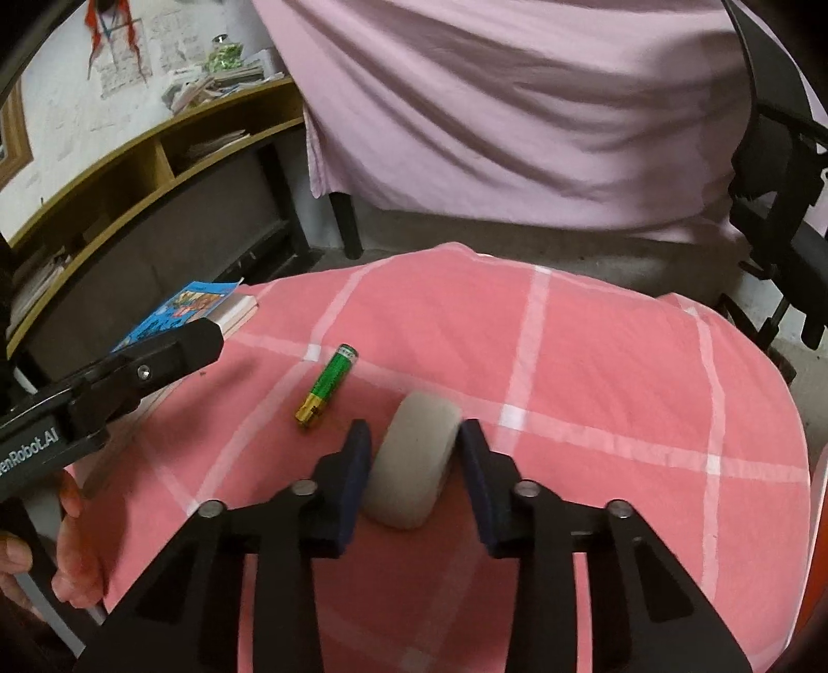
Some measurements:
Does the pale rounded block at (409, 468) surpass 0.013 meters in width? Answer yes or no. Yes
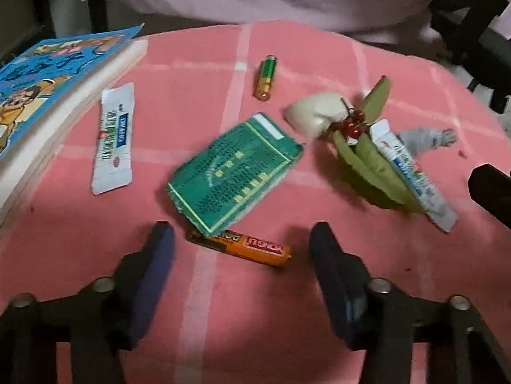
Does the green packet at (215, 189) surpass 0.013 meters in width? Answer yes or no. Yes
